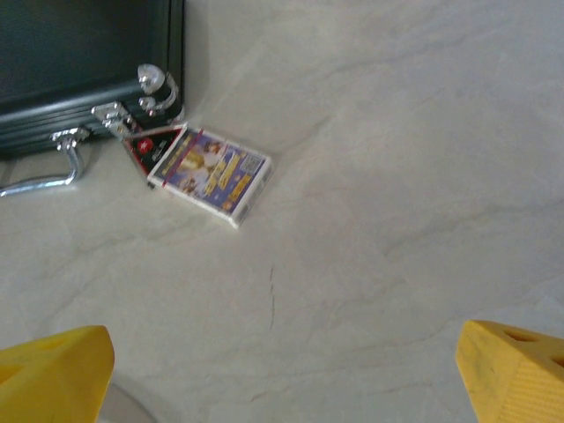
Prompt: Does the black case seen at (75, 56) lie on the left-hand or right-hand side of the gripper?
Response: left

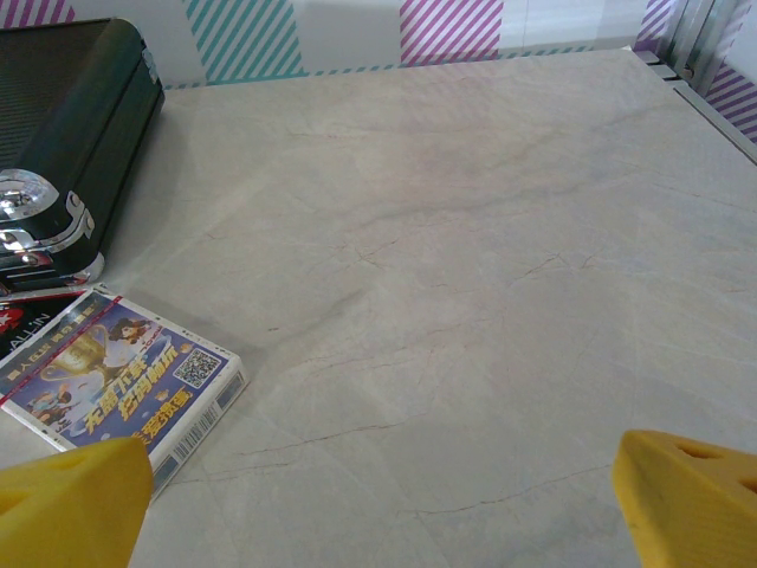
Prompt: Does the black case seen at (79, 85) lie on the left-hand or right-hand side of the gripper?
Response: left

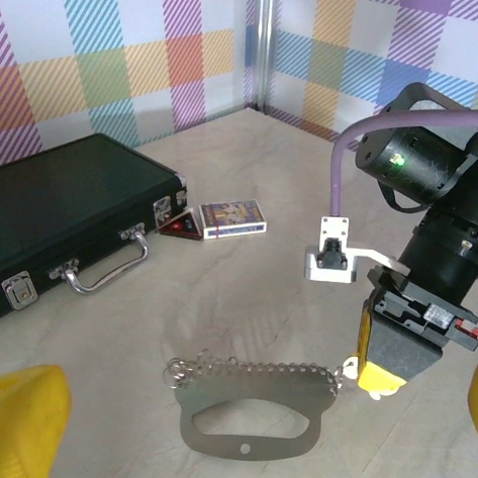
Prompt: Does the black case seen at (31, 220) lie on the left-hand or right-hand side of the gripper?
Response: left

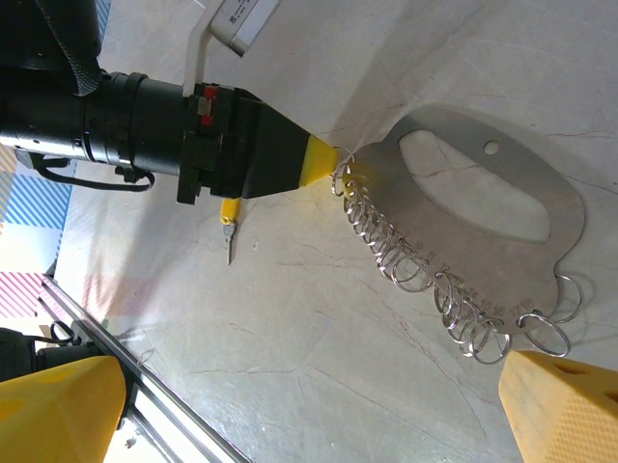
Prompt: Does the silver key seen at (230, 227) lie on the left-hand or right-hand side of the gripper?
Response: left

